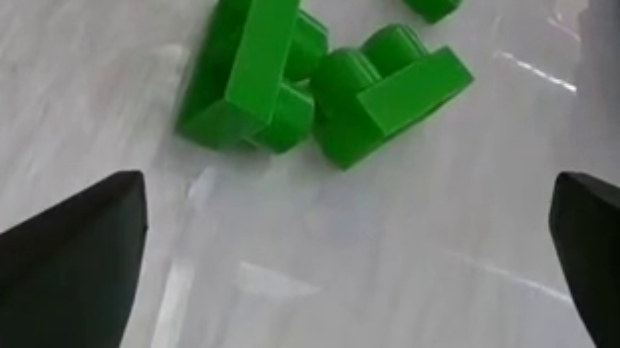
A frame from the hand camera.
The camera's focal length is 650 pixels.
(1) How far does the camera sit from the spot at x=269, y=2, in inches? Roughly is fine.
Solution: 9 in
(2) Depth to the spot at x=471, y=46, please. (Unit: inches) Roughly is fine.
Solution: 13 in
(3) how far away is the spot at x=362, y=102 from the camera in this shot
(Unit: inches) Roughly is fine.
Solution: 9 in
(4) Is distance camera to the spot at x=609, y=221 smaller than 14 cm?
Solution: yes
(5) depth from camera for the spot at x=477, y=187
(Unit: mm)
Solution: 295 mm
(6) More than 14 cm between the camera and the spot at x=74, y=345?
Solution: no
